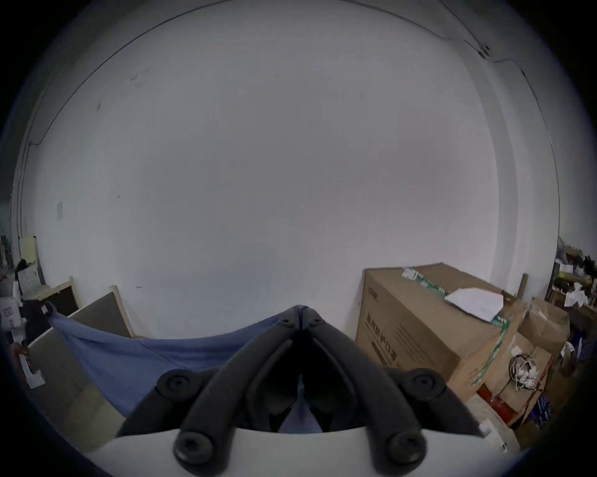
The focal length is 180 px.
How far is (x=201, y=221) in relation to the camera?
2.366ft

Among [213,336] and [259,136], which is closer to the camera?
[259,136]

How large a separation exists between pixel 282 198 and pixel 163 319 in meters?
0.988

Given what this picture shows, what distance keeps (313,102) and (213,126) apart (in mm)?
474

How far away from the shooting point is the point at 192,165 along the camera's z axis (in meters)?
0.672

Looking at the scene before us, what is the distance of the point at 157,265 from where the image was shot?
736 mm

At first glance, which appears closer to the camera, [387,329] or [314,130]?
[387,329]

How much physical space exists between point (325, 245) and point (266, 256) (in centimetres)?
26.6

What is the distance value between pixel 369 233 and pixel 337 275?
245 millimetres

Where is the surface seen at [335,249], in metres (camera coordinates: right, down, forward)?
(0.170, 0.050, 0.785)

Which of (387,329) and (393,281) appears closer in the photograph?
(387,329)

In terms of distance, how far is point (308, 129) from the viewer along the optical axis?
681 millimetres

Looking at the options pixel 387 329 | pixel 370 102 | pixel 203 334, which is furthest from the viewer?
pixel 203 334

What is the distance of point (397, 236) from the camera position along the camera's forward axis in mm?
781

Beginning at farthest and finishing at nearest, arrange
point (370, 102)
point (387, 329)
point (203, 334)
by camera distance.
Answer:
point (203, 334)
point (370, 102)
point (387, 329)

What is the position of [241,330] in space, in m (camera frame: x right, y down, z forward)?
(-0.305, 0.494, 0.835)

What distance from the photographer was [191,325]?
0.800 m

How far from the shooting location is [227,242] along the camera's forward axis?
746mm

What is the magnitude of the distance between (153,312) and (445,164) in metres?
1.934

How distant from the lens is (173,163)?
66.2 cm

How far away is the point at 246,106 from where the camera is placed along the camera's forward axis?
64.1 centimetres

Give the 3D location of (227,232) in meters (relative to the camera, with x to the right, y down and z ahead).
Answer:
(-0.314, -0.027, 0.739)

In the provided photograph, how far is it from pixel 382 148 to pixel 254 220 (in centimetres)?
68.4
